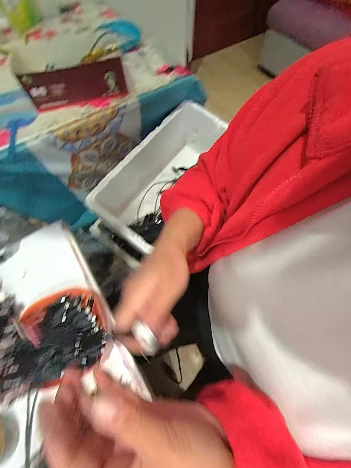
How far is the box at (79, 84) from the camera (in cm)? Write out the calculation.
Opposite edges: (26, 93), (124, 75)
Physical size: about 25.2 cm
Apparent size = sqrt((124 - 26)^2 + (93 - 75)^2) = 100 px
Focal length: about 200 px
Distance = focal length * physical size / apparent size = 200 * 25.2 / 100 = 50.4 cm
